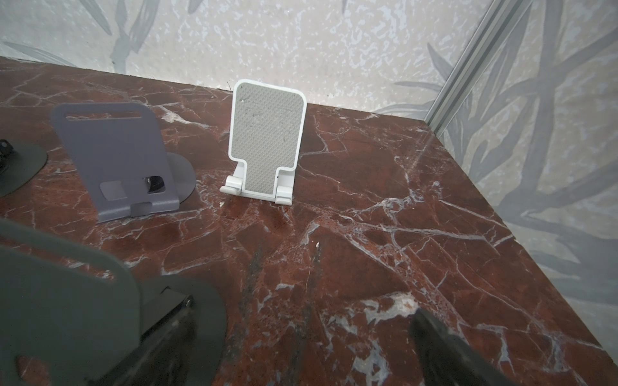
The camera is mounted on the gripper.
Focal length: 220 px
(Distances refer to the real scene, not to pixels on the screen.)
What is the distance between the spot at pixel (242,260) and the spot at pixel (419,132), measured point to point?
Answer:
37.3 centimetres
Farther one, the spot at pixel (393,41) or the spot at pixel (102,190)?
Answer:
the spot at pixel (393,41)
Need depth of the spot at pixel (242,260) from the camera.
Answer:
18.5 centimetres
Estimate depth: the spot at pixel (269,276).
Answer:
17.9 centimetres
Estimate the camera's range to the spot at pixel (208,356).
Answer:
13.8 centimetres
